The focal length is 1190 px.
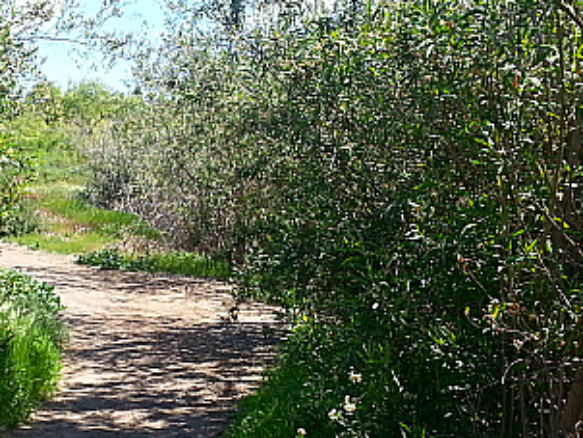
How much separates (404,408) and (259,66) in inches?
188

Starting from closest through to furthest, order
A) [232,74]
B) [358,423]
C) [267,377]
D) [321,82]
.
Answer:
[358,423] → [321,82] → [267,377] → [232,74]

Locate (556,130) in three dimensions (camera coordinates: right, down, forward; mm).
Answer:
(1138, -380, 5311)

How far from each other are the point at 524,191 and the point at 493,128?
0.35 m

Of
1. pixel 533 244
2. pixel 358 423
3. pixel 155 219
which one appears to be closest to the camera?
pixel 533 244

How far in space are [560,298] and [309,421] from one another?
9.46 feet

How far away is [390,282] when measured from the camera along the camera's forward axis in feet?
20.9

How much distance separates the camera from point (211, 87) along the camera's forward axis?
15067 mm

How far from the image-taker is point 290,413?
8073 millimetres

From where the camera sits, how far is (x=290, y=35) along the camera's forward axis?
9.11 m

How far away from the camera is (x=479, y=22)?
5.35m

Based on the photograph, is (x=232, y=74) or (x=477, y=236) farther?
(x=232, y=74)

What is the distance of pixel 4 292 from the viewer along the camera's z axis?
1222cm

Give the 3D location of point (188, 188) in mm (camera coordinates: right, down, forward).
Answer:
(-1757, -526, 20133)

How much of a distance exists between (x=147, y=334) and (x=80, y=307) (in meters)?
2.01

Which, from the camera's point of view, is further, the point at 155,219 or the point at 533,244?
the point at 155,219

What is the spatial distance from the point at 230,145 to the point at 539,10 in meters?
9.58

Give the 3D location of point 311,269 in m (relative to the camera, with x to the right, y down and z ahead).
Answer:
(0.13, 0.34, 8.05)

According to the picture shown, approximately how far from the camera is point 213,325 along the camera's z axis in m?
15.5

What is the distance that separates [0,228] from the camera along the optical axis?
38.2 ft

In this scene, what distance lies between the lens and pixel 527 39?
4.98 meters

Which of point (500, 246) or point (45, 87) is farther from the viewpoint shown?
point (45, 87)

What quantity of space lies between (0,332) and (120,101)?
2336 centimetres
